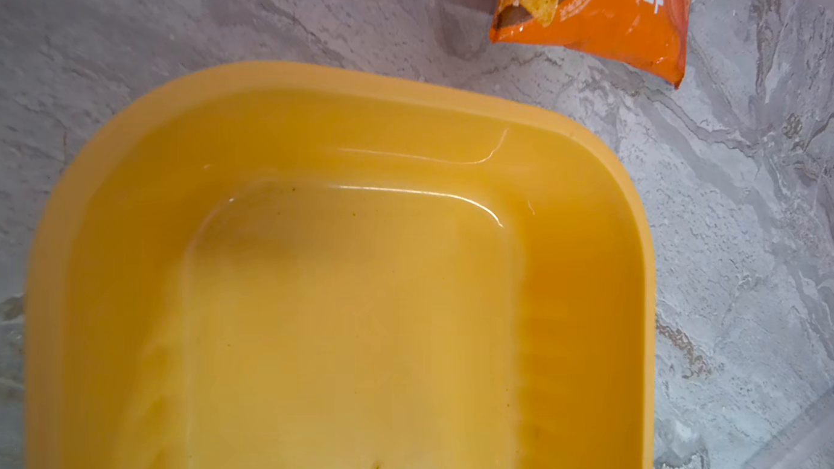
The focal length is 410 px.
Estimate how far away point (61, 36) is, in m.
0.122
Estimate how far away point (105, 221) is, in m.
0.084
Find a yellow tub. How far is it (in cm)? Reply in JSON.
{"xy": [344, 286], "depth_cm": 15.7}
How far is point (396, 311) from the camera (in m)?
0.165
